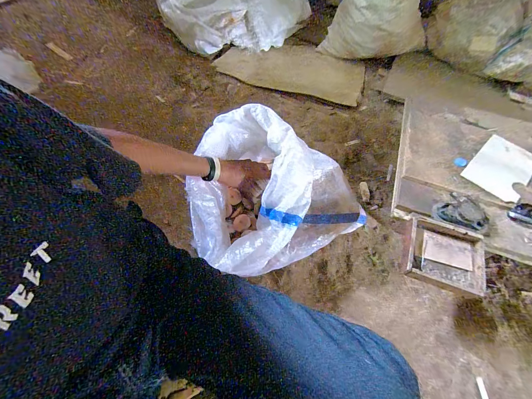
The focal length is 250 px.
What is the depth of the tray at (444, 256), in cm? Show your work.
Edge pixels: (404, 247), (485, 272)
Physical size ≈ 19.0 cm
Apparent size = sqrt((485 - 404)^2 + (272 - 247)^2) = 85 px
Distance = focal length * physical size / apparent size = 250 * 19.0 / 85 = 55.9 cm
